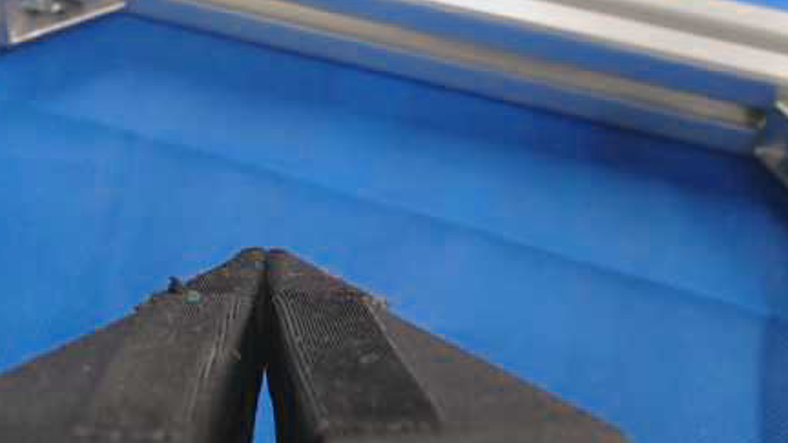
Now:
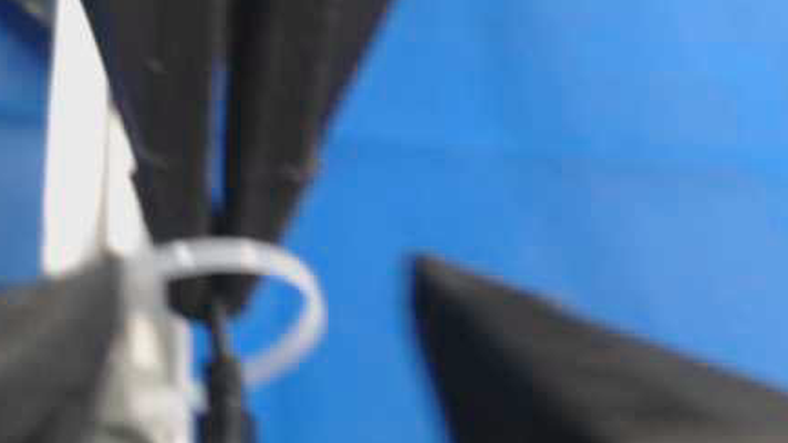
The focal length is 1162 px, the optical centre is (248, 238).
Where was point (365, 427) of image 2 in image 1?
out of view
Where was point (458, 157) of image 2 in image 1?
out of view
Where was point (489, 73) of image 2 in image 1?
out of view
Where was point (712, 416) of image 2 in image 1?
on the gripper
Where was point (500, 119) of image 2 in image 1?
out of view
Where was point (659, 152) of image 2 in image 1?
out of view
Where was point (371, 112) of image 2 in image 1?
out of view
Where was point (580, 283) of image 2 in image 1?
out of view
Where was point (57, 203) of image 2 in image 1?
out of view
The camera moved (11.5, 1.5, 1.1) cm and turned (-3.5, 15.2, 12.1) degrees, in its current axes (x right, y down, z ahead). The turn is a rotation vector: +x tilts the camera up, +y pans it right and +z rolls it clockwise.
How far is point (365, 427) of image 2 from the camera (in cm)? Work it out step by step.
Match in image 1: out of view, so can't triangulate
Depth ~ 25.1 cm
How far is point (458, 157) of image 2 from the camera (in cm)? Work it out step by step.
Match in image 1: out of view, so can't triangulate
Depth ~ 30.4 cm
